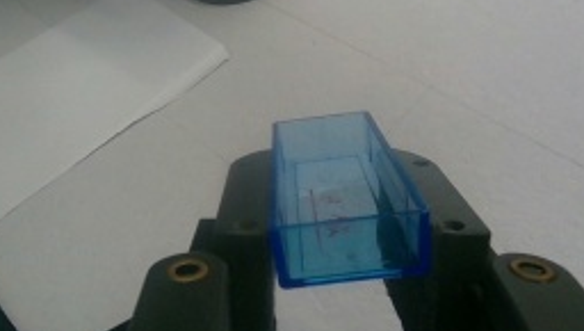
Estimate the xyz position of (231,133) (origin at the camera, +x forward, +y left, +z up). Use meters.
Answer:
(0.235, 0.029, 0.015)

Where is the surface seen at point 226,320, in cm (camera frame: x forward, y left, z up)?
(6.2, 0.8, -2.0)

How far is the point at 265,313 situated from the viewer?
7.8cm

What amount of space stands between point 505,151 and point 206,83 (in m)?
0.147

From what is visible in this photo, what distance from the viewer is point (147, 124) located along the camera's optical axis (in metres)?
0.245

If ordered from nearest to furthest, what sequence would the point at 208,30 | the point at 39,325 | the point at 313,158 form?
the point at 313,158 < the point at 39,325 < the point at 208,30

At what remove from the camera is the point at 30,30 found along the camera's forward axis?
29.9 centimetres

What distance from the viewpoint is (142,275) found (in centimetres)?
20.0

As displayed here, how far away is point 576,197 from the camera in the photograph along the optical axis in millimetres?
196

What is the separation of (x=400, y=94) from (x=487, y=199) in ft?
0.215

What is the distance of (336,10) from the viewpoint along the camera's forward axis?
0.905ft

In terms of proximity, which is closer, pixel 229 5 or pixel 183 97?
pixel 183 97

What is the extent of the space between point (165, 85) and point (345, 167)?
7.06 inches

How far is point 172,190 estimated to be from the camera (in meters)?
0.221

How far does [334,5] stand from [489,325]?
0.236 metres

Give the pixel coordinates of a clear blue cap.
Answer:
(343, 199)

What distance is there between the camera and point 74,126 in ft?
0.821

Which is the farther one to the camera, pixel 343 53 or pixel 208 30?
pixel 208 30
